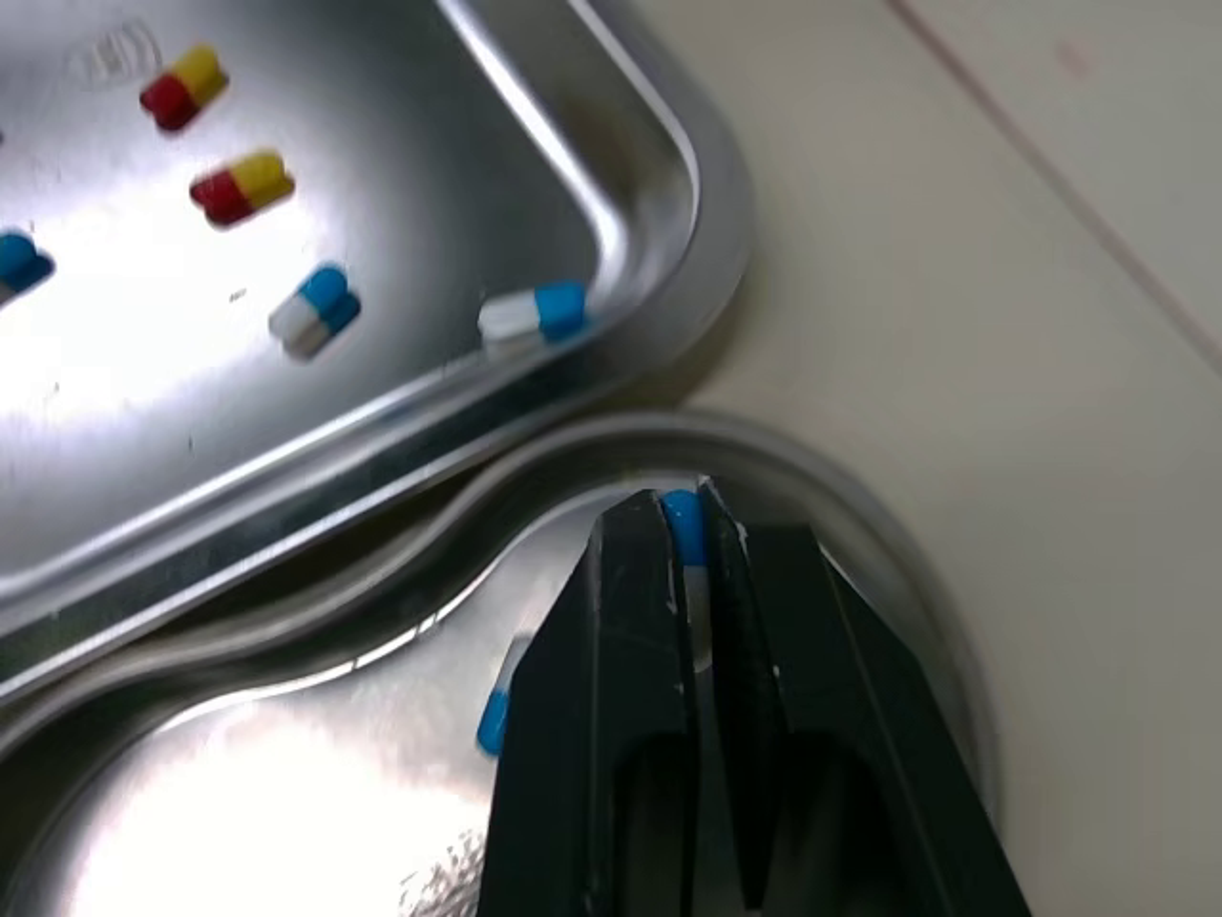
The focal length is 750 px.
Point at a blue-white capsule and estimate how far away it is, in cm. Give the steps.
Pixel: (325, 306)
Edges: (283, 344), (347, 283)
Size in the image = sqrt((347 - 283)**2 + (344 - 283)**2) = 88 px
True size ~ 1.9 cm
Distance = focal length * true size / size in the image = 750 * 1.9 / 88 = 16.2 cm
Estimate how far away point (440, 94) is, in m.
0.18
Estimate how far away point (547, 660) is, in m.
0.07
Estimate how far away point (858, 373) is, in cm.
15.4
